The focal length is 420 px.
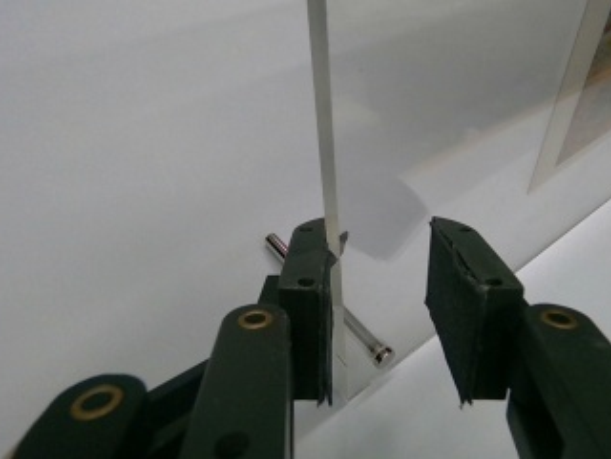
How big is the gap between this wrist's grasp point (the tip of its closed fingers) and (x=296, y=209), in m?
0.075

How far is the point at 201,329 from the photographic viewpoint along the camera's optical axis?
0.489 ft

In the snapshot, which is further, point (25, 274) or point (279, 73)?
point (279, 73)

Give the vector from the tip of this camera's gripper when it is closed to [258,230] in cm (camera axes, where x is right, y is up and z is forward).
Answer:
(-3.8, 0.7, 6.3)

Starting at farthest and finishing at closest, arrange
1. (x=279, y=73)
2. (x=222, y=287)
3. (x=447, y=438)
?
(x=279, y=73)
(x=222, y=287)
(x=447, y=438)

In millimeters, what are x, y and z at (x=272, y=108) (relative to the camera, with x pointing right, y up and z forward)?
(-17, 64, 222)

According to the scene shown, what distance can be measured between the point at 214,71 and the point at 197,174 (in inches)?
3.15

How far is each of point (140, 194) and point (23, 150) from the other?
0.062 meters

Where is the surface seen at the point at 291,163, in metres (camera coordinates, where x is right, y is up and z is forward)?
(-0.006, 0.031, 0.198)

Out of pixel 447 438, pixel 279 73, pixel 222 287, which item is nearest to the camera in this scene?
pixel 447 438

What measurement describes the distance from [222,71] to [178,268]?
0.129m

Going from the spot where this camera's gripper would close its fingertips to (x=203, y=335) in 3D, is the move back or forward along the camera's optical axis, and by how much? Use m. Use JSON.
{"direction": "forward", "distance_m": 0.035}

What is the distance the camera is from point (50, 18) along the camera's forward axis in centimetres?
26.3

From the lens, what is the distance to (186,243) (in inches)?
6.69

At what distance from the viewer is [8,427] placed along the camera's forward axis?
0.426 ft

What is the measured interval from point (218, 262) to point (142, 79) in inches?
5.04

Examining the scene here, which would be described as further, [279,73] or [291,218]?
[279,73]

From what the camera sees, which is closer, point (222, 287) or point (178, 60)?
point (222, 287)

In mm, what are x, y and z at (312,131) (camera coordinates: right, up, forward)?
(4, 50, 212)

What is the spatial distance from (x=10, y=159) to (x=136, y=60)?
3.47 inches

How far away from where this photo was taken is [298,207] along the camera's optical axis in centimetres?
18.3

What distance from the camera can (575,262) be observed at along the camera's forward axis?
170 millimetres

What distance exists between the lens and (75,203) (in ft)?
0.592

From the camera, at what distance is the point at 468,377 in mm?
78

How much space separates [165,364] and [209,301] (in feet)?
0.084

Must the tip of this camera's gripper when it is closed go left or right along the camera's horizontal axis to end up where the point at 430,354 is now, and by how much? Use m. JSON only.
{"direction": "right", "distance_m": 0.025}

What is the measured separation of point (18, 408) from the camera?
13.3cm
